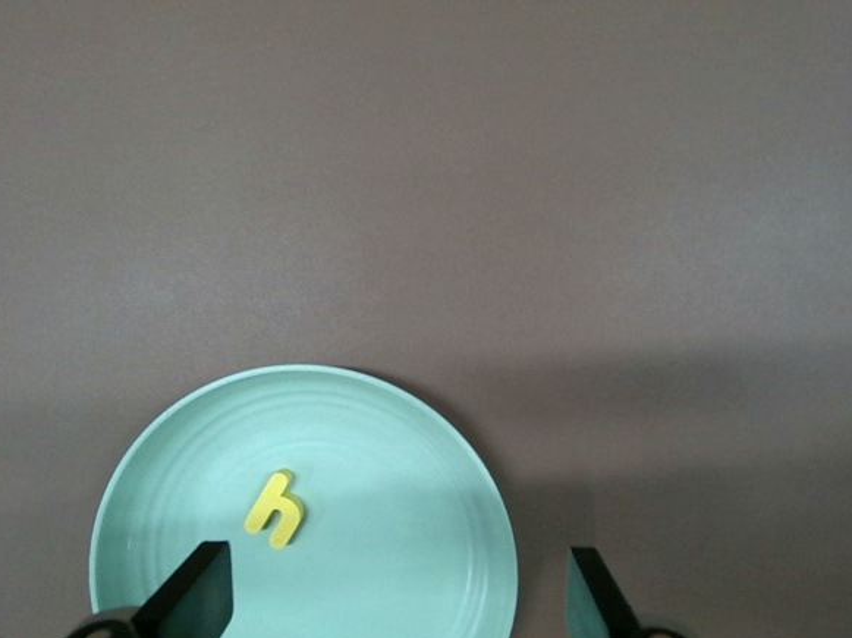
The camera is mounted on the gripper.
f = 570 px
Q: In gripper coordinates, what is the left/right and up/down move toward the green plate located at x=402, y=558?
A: 0.6cm to the left / 4.8cm down.
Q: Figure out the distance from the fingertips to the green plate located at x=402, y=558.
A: 12.7cm.
